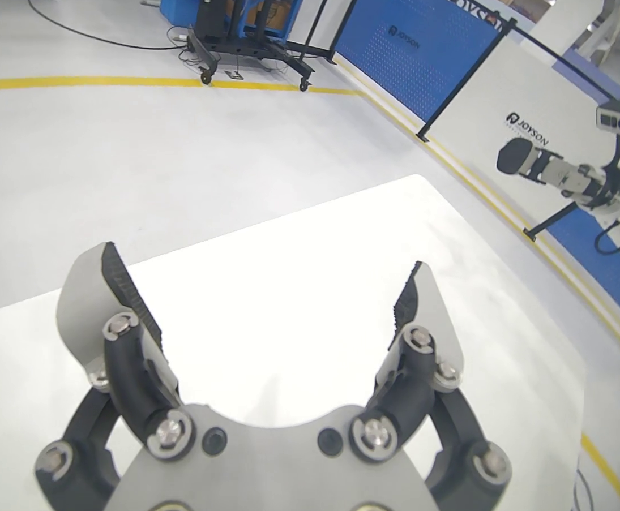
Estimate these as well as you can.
Please tell me the depth of the surface at (491, 349) as seen from the camera.
a. 88 cm
b. 49 cm
Answer: b
What's the z-distance of the surface at (538, 391) from the camera?
a. 137 cm
b. 50 cm
c. 82 cm
Answer: b
what is distance of the surface at (354, 369) to the camera
a. 108 cm
b. 49 cm
c. 33 cm
d. 73 cm
Answer: c
Guess how far the surface at (313, 413) is from the lens.
a. 51 cm
b. 8 cm
c. 27 cm
d. 15 cm
Answer: c
please estimate depth for the surface at (555, 391)
a. 24 cm
b. 52 cm
c. 112 cm
d. 11 cm
Answer: b
